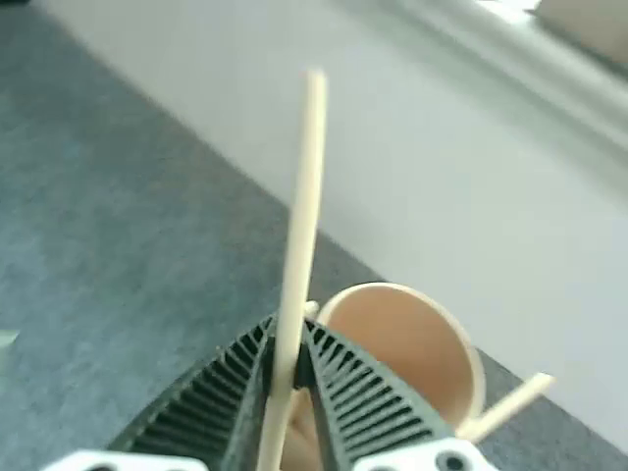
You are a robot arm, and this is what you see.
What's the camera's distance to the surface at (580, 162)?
34.1 cm.

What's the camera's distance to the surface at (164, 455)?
7.6 cm.

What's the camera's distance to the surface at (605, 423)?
41.8 cm.

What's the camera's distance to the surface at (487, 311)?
43.4 cm.

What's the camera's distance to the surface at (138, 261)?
42.0 cm.

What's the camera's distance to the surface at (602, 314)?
37.9 cm.

